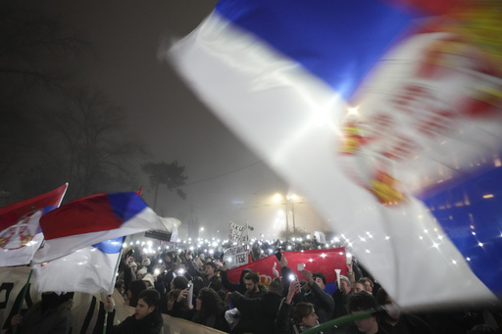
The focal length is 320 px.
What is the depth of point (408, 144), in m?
1.294
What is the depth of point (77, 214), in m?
3.038
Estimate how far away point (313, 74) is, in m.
1.398
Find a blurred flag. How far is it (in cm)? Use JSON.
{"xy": [93, 223], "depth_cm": 302.4}
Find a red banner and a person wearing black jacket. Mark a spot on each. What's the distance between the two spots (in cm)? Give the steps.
Red banner: at (296, 259), depth ≈ 507.3 cm
Person wearing black jacket: at (135, 320), depth ≈ 301.0 cm
Offset in the image plane ≈ 183.5 cm
Depth offset = 507.3 - 301.0 = 206.3 cm
Total distance = √(offset in the image plane² + depth offset²) = √(183.5² + 206.3²) = 276.1 cm
